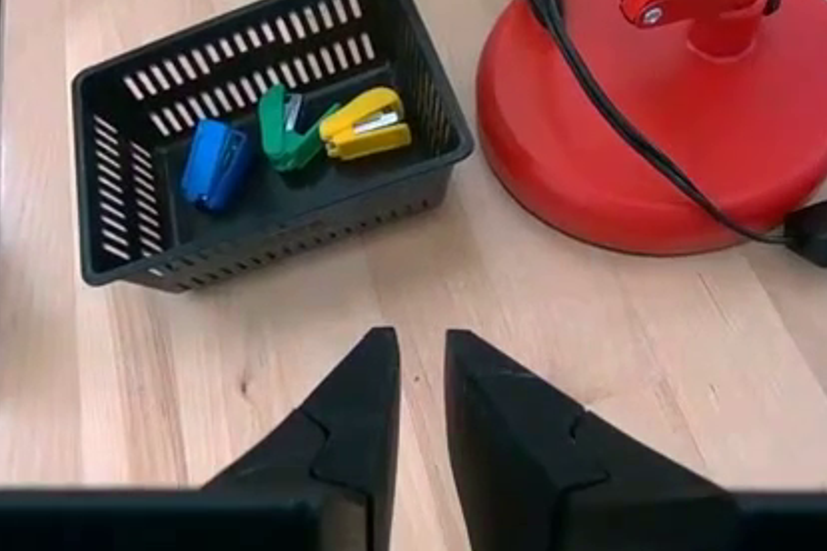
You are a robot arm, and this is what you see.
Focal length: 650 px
Which direction along each gripper axis, and how far, to get the fingertips on the black basket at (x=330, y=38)? Give it in m.
Answer:
Left 0.027 m, up 0.042 m and forward 0.210 m.
Looking down the gripper's axis, how far ahead of the tips is the teal-handled staple remover at (x=290, y=146)? Give it in m.
Answer:
0.198 m.
can u tell if the teal-handled staple remover at (x=290, y=146) is left or right of gripper
Answer:
Left.
